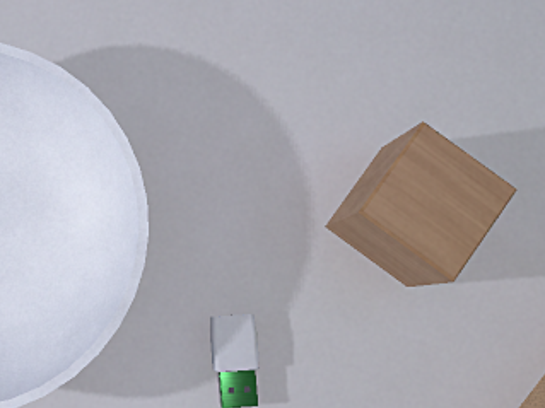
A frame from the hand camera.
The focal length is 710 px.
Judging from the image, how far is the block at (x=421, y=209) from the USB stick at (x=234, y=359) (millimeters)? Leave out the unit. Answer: 74
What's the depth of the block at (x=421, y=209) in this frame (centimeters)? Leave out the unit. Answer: 22.3
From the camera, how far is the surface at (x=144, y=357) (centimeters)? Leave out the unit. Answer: 23.1
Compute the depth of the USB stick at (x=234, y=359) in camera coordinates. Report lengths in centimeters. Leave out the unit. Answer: 23.0
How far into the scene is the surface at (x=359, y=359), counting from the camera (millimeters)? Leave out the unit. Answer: 247
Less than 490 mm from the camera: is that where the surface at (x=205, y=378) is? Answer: yes
